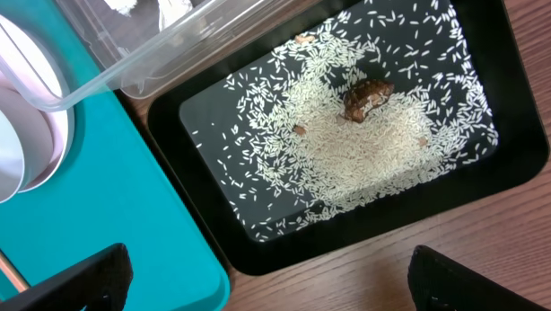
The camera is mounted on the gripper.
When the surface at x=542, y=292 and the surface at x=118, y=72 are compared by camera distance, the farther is the surface at x=542, y=292.
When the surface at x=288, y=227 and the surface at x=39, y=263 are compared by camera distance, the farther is the surface at x=39, y=263.
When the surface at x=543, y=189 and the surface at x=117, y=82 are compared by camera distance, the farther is the surface at x=543, y=189.
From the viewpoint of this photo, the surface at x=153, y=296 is 35.2 cm away.
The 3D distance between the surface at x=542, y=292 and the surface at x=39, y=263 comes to 56.4 cm.
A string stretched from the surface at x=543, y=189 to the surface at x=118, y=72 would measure 35.1 cm.
